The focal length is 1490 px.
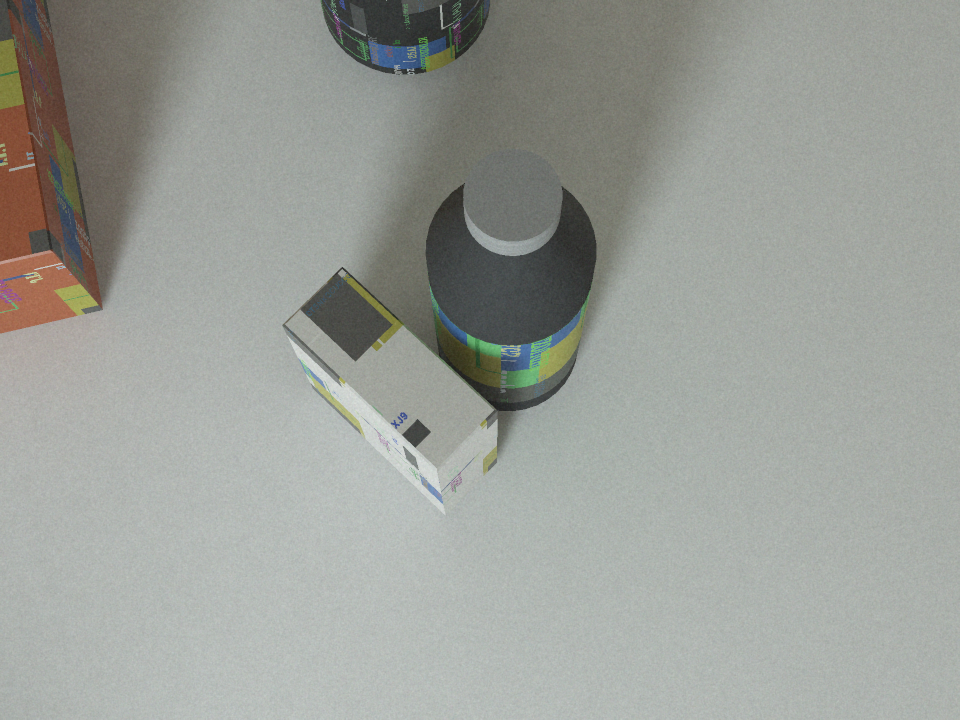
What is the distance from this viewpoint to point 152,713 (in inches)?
22.52

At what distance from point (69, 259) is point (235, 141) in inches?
3.89

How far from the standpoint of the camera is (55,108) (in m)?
0.613

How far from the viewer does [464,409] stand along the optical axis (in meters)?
0.507

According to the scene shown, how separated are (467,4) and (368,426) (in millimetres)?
178

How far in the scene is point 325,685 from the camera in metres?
0.574

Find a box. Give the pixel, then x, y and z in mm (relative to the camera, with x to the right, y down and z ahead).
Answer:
[394, 390], at (-29, 10, 508)

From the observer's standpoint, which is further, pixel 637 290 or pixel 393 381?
pixel 637 290

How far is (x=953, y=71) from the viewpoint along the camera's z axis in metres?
0.639

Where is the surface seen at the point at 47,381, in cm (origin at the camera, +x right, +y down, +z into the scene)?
(-17.6, 0.9, 60.7)

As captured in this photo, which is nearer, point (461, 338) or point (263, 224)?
point (461, 338)

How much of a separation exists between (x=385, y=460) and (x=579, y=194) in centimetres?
13.8

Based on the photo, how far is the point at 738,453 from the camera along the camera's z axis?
1.956ft

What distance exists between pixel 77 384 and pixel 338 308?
14.8 centimetres

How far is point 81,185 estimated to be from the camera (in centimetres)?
62.9

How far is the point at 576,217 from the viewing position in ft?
1.598

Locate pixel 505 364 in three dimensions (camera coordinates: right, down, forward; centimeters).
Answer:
(0.9, 0.2, 53.1)

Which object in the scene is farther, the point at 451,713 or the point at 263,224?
the point at 263,224
